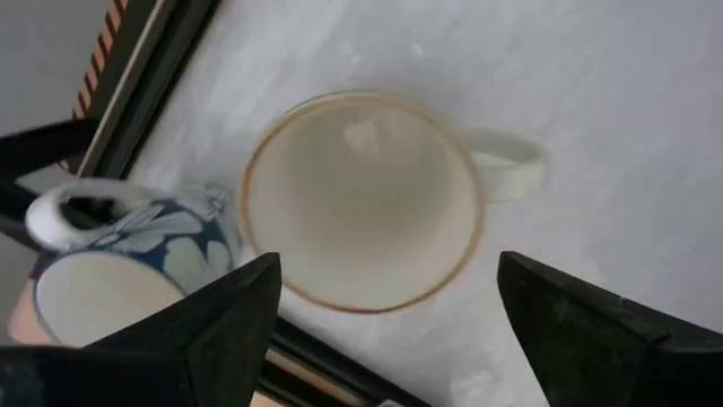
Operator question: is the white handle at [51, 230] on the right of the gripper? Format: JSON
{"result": false}

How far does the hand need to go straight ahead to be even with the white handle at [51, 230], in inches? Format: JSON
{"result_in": 2.2}

